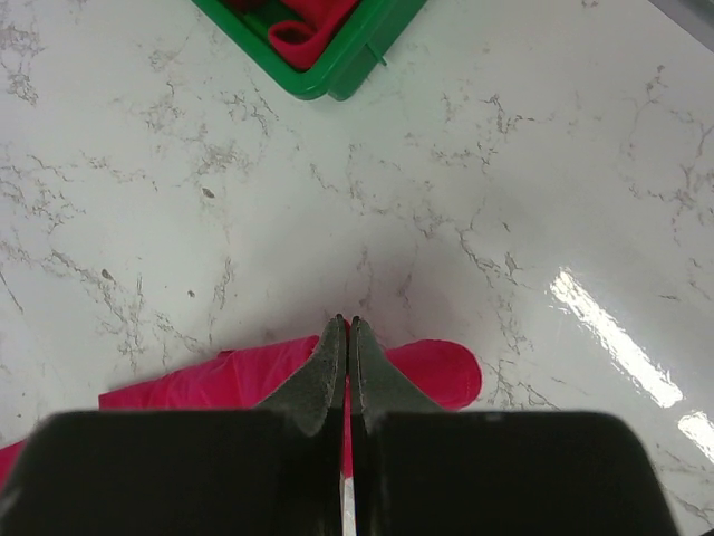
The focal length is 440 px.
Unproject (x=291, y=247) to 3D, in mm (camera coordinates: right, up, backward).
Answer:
(-45, 15, -311)

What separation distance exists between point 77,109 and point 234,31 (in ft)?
0.732

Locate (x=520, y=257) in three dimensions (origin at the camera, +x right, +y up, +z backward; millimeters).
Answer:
(97, 7, -257)

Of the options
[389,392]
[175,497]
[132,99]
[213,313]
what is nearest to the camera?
[175,497]

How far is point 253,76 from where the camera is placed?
1.050 feet

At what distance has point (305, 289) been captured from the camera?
30.8 cm

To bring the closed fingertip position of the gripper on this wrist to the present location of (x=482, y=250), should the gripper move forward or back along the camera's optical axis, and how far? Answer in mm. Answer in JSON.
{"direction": "forward", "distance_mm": 115}

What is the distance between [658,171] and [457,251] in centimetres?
11.4

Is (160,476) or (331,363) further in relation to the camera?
(331,363)

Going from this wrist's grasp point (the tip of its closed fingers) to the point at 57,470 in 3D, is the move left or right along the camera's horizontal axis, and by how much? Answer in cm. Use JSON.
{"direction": "left", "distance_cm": 2.0}

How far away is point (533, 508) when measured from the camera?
30 mm

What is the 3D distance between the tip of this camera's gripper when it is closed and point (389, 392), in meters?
0.064

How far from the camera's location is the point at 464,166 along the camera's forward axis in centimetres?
26.7

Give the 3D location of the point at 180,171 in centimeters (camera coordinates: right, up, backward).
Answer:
(-14.0, 7.8, -34.6)

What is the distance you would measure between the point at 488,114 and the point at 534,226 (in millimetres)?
73

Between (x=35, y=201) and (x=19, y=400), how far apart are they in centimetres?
19.5

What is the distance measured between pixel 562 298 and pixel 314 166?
0.592 feet

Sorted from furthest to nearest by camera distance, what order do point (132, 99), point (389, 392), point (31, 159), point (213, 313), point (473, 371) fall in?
1. point (31, 159)
2. point (132, 99)
3. point (213, 313)
4. point (473, 371)
5. point (389, 392)

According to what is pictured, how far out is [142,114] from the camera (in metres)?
0.359

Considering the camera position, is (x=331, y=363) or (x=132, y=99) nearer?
(x=331, y=363)

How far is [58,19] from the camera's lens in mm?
393

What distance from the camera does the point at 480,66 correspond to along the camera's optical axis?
26.3 cm

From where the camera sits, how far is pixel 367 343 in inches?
4.67

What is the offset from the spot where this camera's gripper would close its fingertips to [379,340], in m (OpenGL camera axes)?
(0.018, -0.026, -0.140)

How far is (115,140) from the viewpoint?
1.216 ft

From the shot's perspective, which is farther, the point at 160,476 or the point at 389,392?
the point at 389,392
